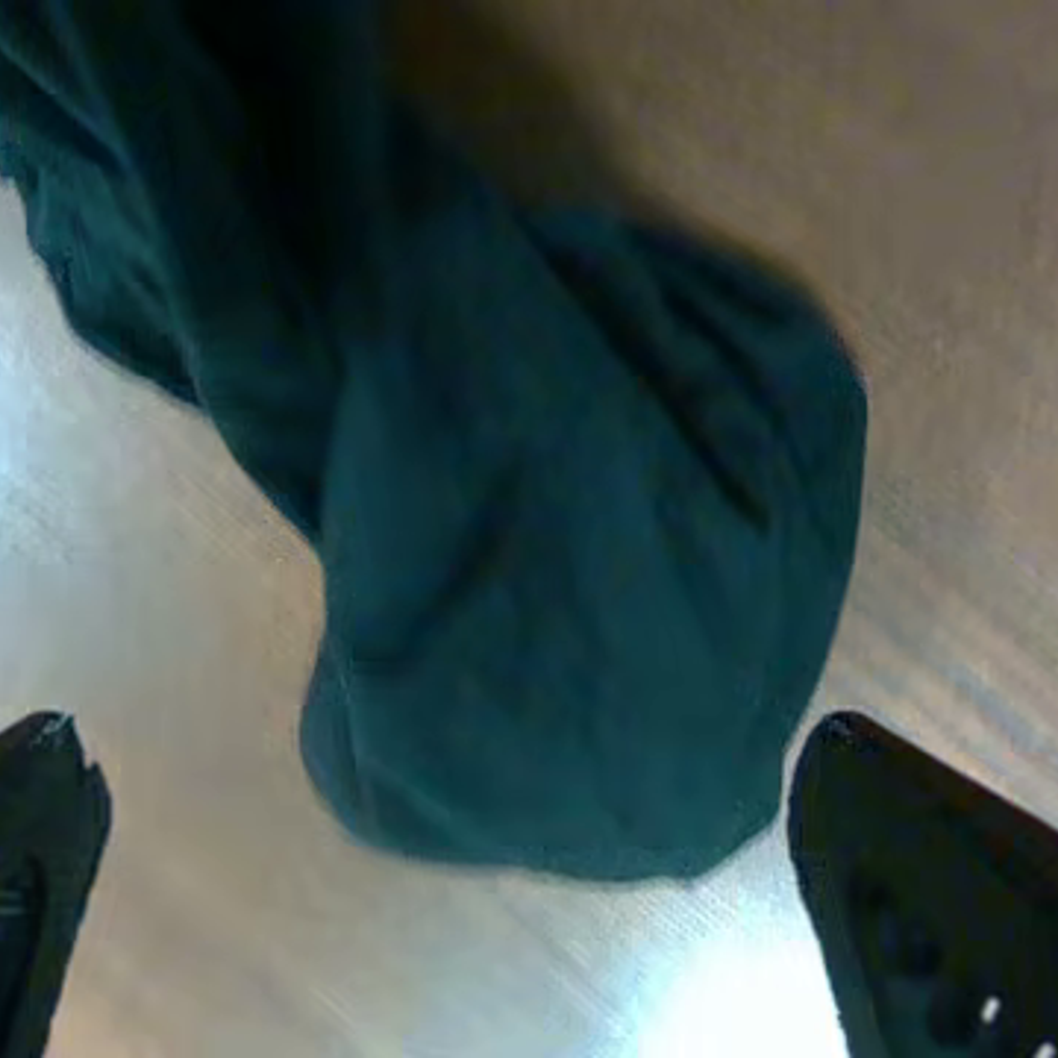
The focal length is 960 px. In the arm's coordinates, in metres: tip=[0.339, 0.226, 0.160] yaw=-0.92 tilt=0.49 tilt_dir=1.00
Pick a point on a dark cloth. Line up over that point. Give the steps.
Dark cloth: pixel (539, 409)
Going straight down, the gripper lands at: (549, 685)
Gap right in the picture ~ -0.002 m
Gap up in the picture ~ 0.067 m
Picture right, in the arm's axes = (cos(yaw), sin(yaw)) = (cos(-0.92), sin(-0.92)) = (0.606, -0.796)
Picture up, in the arm's axes = (-sin(yaw), cos(yaw)) = (0.796, 0.606)
Move = gap right * picture right + gap up * picture up = -0.002 * (0.606, -0.796) + 0.067 * (0.796, 0.606) = (0.052, 0.042) m
Goal = tip + move = (0.339, 0.226) + (0.052, 0.042) = (0.391, 0.268) m
Distance to move = sqrt(0.052**2 + 0.042**2) = 0.067 m
Lined up already (within 0.02 m)? 0.067 >= 0.02, so no
